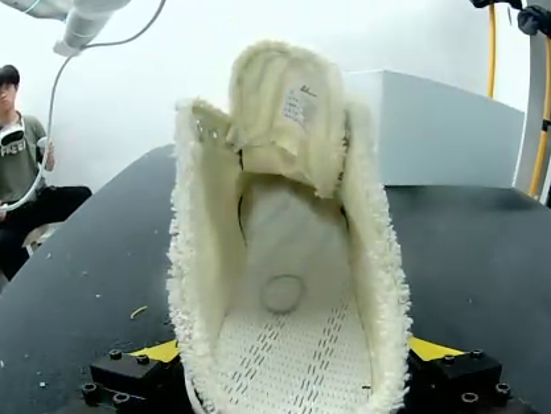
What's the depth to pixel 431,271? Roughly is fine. It's about 16 cm away.
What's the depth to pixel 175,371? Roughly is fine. It's about 8 cm away.
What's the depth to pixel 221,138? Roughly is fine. It's about 16 cm away.
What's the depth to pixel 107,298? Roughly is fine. It's about 14 cm away.
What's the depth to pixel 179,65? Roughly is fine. It's about 129 cm away.
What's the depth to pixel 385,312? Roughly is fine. It's about 7 cm away.
